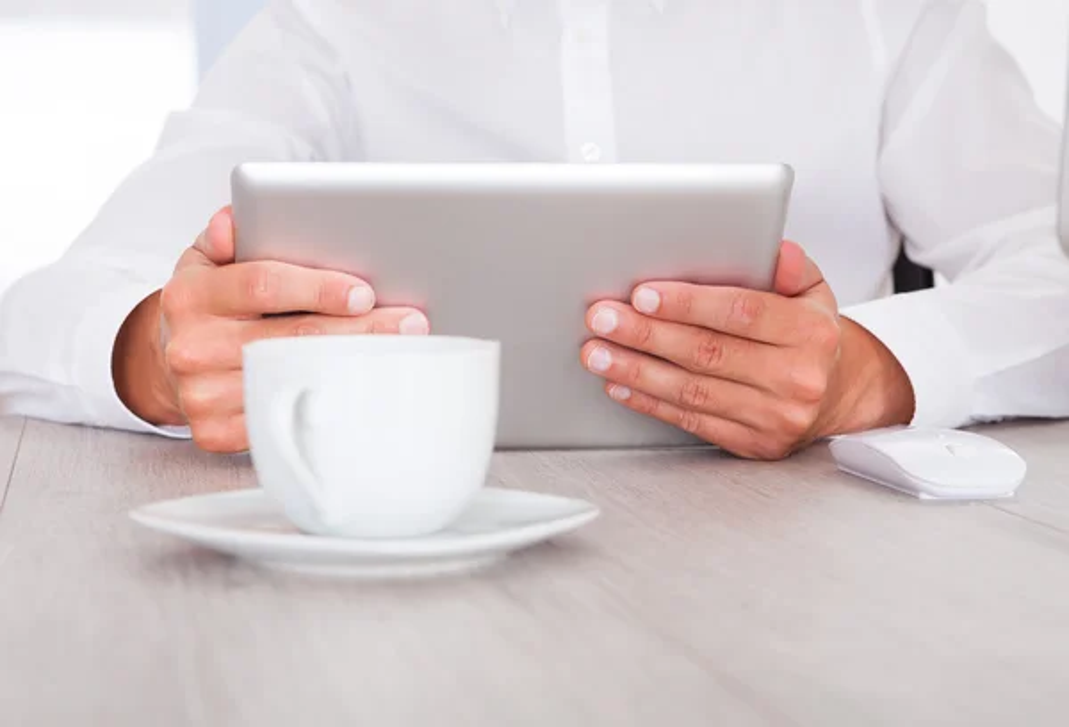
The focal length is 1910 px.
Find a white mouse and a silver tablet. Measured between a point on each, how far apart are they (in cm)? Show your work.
White mouse: at (932, 462), depth ~ 80.4 cm
Silver tablet: at (521, 261), depth ~ 83.0 cm
Difference in the image plane ~ 19.4 cm
Depth difference = 83.0 - 80.4 = 2.6 cm
Distance = sqrt(difference in the image plane**2 + depth difference**2) = sqrt(19.4**2 + 2.6**2) = 19.6 cm
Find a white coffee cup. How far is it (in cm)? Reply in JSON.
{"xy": [371, 430], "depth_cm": 64.1}
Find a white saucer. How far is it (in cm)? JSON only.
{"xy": [366, 556], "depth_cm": 63.5}
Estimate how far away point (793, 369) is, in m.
0.901
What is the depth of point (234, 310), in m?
0.873
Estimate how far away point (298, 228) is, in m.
0.824
